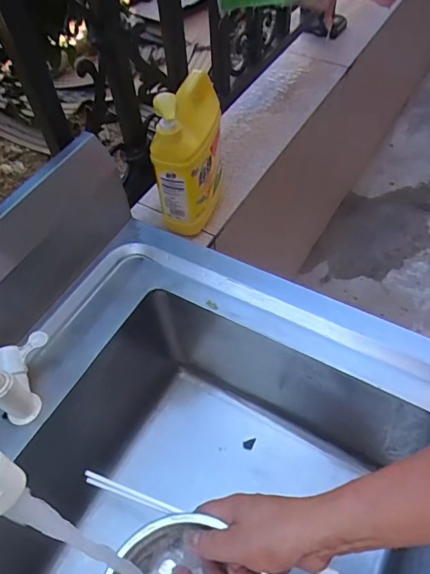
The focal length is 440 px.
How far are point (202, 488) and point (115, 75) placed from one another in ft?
1.945

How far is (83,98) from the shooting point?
0.549 metres

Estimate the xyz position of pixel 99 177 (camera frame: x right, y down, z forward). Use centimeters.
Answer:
(-14.8, -14.1, 57.0)

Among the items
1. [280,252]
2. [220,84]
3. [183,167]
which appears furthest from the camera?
[280,252]

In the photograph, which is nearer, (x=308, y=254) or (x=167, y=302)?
(x=167, y=302)

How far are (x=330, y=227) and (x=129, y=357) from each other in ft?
3.418

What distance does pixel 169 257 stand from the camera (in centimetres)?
57.1

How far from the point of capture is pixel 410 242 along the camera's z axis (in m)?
1.582

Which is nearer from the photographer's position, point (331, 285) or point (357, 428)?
point (357, 428)

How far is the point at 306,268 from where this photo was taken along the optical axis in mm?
1503

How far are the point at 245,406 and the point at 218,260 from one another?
0.873 feet

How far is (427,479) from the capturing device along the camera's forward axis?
0.318 m

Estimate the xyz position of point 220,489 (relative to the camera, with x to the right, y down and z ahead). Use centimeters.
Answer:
(0.9, 29.9, 65.1)

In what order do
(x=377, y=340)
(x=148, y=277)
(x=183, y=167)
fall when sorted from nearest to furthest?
(x=377, y=340) < (x=148, y=277) < (x=183, y=167)

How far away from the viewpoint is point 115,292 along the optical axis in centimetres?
56.1

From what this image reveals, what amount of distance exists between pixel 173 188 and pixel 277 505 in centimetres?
45.3

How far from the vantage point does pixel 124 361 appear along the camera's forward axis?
2.367 ft

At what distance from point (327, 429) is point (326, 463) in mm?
50

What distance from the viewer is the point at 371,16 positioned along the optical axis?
91.2cm

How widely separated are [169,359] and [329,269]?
0.925 meters

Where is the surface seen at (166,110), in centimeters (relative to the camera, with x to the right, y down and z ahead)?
(-6.0, -21.6, 54.2)

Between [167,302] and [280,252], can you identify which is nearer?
[167,302]

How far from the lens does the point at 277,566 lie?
1.152 feet
